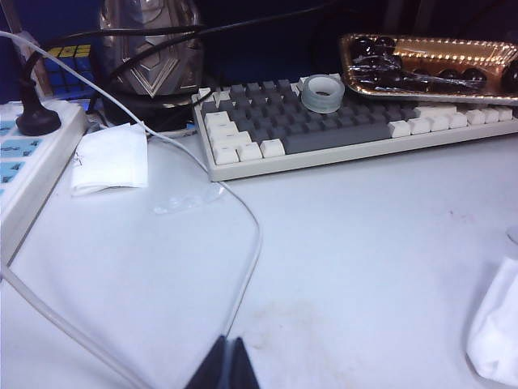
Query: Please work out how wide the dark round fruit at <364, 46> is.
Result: 2.9 cm
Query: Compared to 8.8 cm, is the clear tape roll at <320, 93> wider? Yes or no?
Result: no
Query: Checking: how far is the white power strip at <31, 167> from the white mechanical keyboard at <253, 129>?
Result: 20.7 cm
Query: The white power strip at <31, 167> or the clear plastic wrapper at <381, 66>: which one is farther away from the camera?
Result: the clear plastic wrapper
